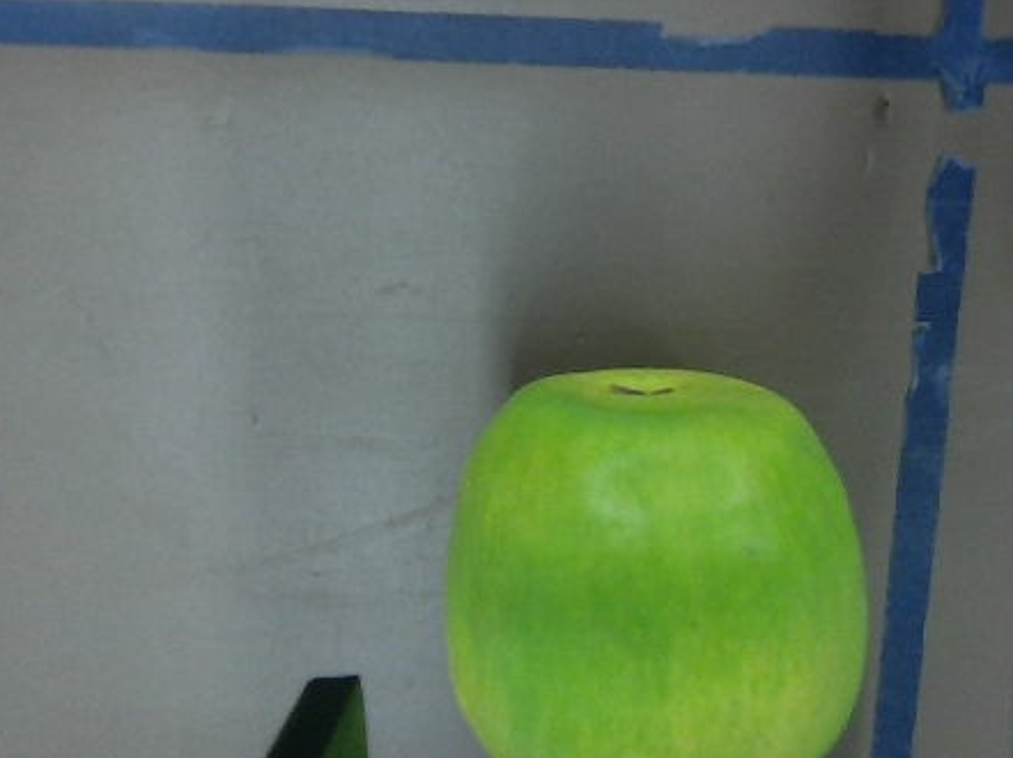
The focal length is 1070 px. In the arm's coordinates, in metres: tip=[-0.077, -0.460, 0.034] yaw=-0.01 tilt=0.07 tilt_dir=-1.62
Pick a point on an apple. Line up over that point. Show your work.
Apple: at (655, 596)
Going straight down, the gripper lands at: (677, 643)
Gap right in the picture ~ -0.004 m
Gap up in the picture ~ 0.007 m
Picture right, in the arm's axes = (cos(yaw), sin(yaw)) = (cos(-0.01), sin(-0.01)) = (1.000, -0.010)
Picture up, in the arm's axes = (-sin(yaw), cos(yaw)) = (0.010, 1.000)
Move = gap right * picture right + gap up * picture up = -0.004 * (1.000, -0.010) + 0.007 * (0.010, 1.000) = (-0.004, 0.007) m
New position = tip + move = (-0.077, -0.460) + (-0.004, 0.007) = (-0.081, -0.453) m
Length of the move = sqrt((-0.004)**2 + 0.007**2) = 0.008 m
Lined up before the move (within 0.02 m)? 0.008 < 0.02, so yes
